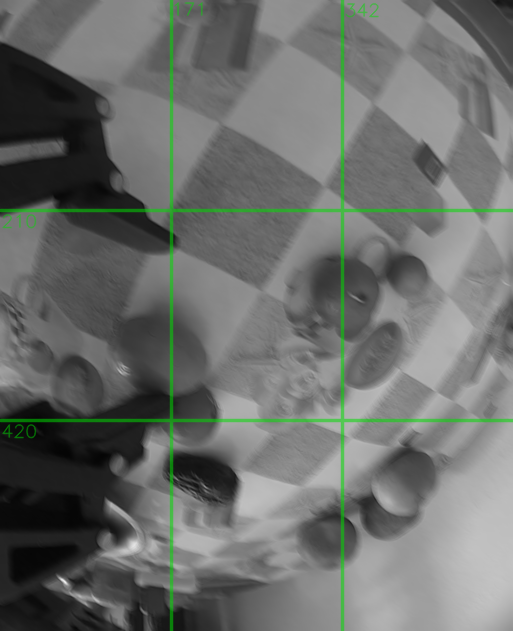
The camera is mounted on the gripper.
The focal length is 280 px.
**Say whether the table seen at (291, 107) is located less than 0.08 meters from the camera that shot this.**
No

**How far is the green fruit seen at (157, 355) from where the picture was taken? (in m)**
Depth: 0.115 meters.

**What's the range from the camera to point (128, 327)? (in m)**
0.116 meters, roughly.

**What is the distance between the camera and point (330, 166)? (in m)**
Somewhere near 0.129 meters.

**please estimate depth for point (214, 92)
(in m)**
It's about 0.103 meters away.

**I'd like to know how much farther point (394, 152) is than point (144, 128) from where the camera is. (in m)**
By about 0.024 meters.

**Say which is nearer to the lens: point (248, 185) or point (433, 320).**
The nearer one is point (248, 185).

